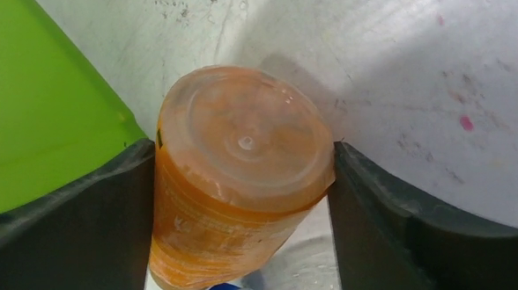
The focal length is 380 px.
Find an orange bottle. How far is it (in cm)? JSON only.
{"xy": [245, 174], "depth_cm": 10.8}
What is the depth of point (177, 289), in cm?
14.8
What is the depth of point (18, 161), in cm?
17.4
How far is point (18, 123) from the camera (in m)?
0.188
